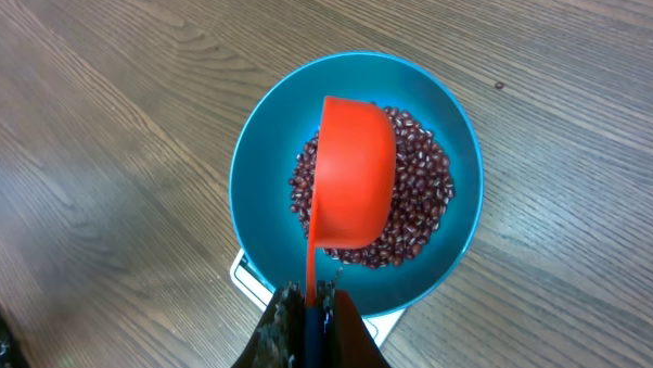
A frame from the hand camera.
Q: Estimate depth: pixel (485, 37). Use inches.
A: 11.6 inches
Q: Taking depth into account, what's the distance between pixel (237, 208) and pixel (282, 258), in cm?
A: 4.9 centimeters
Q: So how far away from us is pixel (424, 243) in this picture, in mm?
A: 251 millimeters
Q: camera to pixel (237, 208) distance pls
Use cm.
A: 25.0 centimeters
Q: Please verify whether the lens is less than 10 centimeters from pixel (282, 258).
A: no
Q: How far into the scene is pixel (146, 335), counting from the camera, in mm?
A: 394 millimeters
